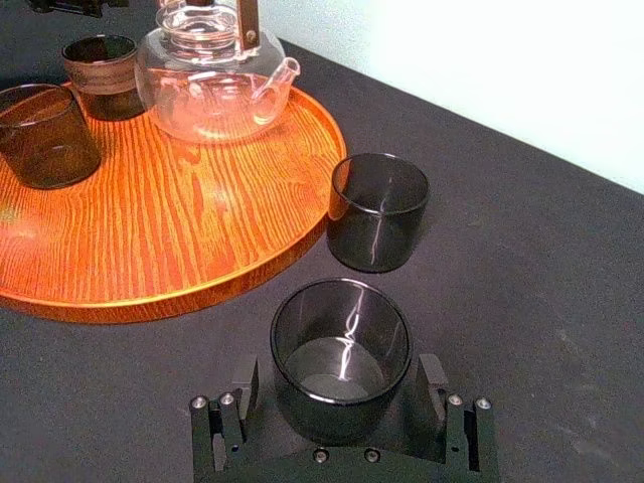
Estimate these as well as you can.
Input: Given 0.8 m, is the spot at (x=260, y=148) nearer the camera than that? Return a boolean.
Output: True
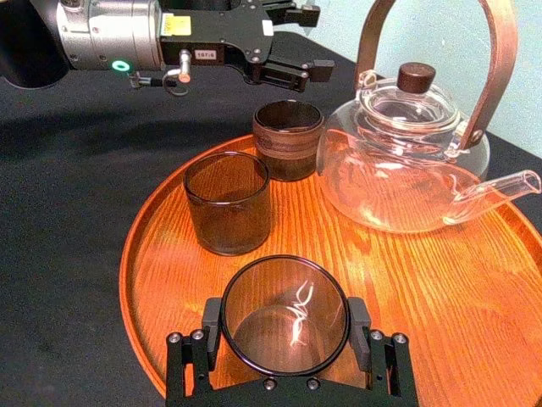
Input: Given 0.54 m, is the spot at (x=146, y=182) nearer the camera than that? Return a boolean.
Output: True
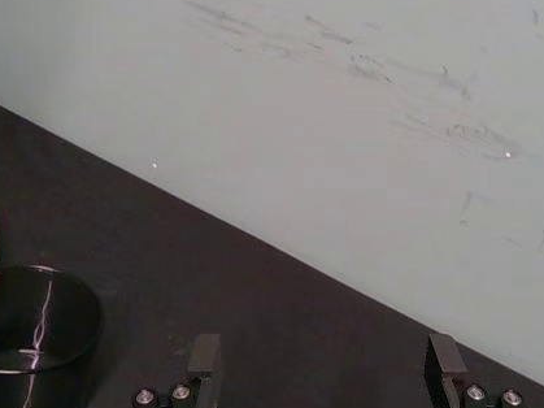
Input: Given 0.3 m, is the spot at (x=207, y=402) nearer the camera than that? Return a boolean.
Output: True
